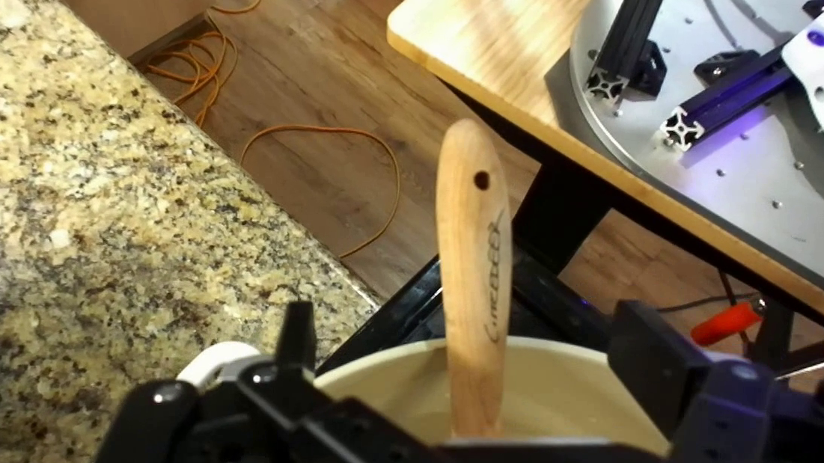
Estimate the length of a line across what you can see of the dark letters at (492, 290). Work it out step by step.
Physical size ~ 3.8 cm
Edge pixels: (490, 340), (495, 218)
Apparent size = sqrt((495 - 490)**2 + (340 - 218)**2) = 122 px
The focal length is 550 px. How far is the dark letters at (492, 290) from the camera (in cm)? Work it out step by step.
Depth = focal length * physical size / apparent size = 550 * 3.8 / 122 = 17.1 cm
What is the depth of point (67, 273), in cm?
38.1
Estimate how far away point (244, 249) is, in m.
0.39
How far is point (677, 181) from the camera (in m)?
0.37
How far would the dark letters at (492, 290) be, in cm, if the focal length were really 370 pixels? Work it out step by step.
Depth = focal length * physical size / apparent size = 370 * 3.8 / 122 = 11.5 cm
